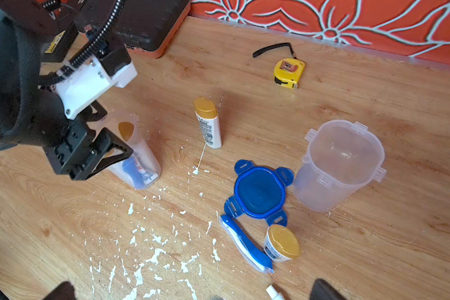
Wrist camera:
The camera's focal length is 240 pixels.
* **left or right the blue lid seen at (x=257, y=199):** right
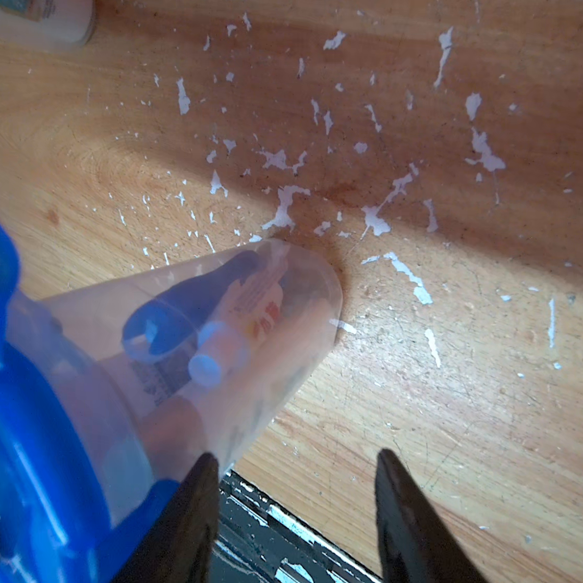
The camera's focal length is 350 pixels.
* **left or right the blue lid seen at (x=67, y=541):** left
